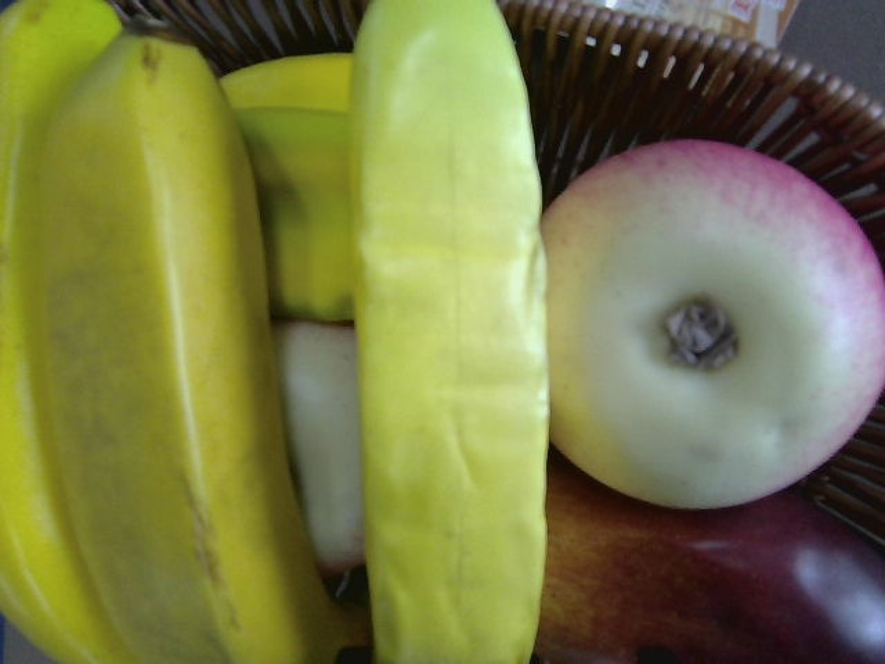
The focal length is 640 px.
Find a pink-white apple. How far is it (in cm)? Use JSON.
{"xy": [716, 291], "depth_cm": 11.6}
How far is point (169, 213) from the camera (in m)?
0.112
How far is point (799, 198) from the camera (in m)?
0.117
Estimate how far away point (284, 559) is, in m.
0.132
